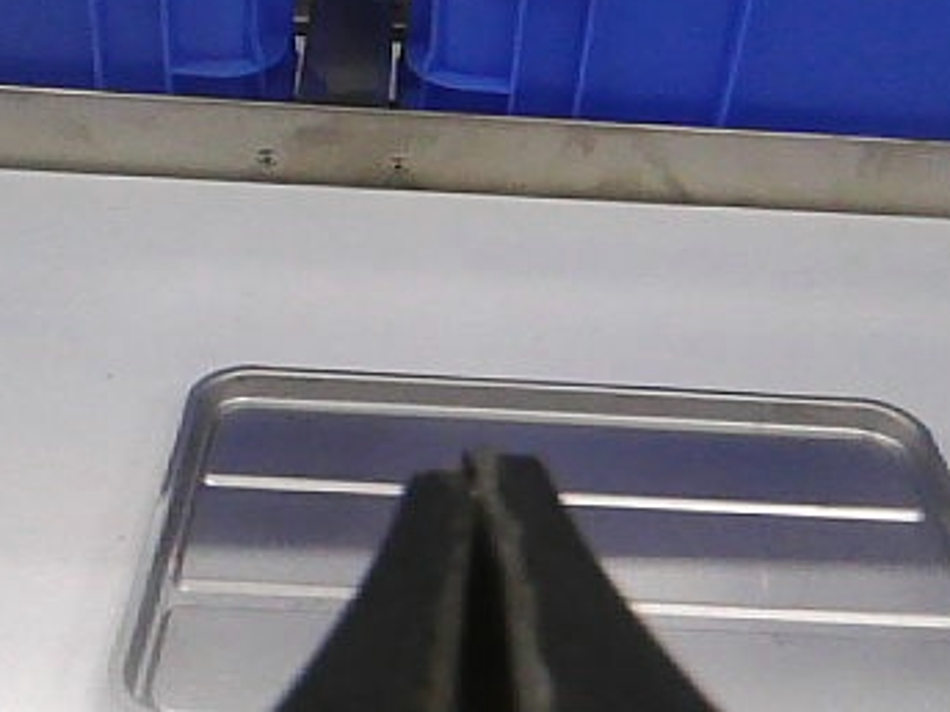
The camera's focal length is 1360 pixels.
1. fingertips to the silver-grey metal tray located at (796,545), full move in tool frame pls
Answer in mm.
Right by 96 millimeters; down by 166 millimeters; forward by 242 millimeters.
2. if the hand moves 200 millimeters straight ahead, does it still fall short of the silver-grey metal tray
Yes.
